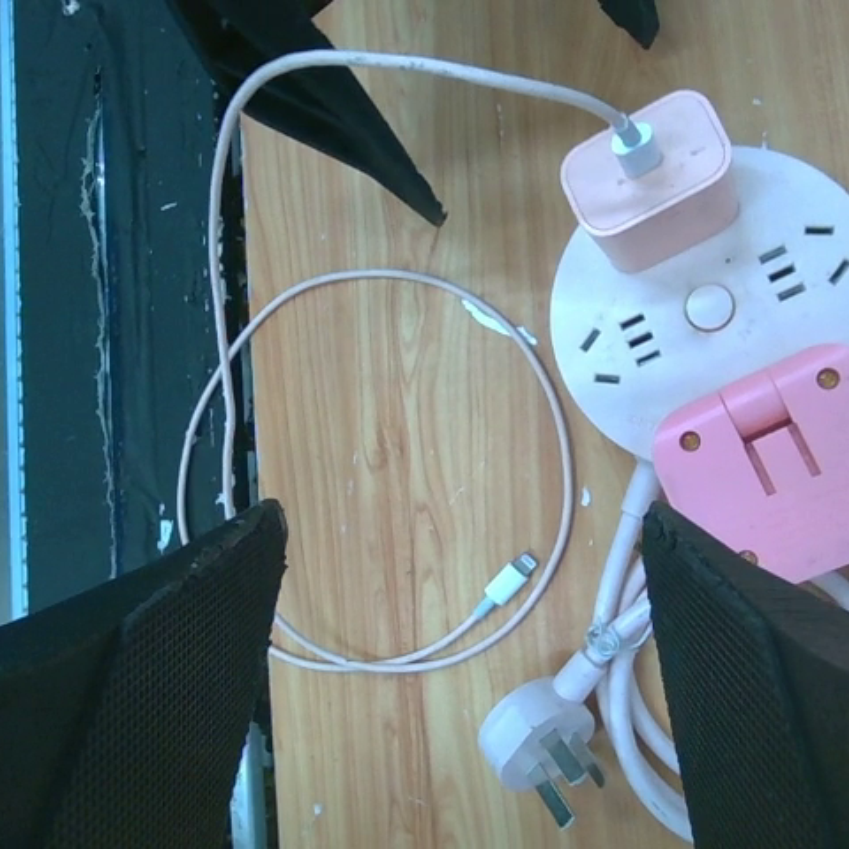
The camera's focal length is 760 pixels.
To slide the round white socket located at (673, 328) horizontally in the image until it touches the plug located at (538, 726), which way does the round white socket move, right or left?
Left.

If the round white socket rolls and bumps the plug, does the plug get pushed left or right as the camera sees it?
Left.

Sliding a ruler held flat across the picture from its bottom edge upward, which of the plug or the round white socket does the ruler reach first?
The plug.

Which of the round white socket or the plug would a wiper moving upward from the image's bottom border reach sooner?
The plug.

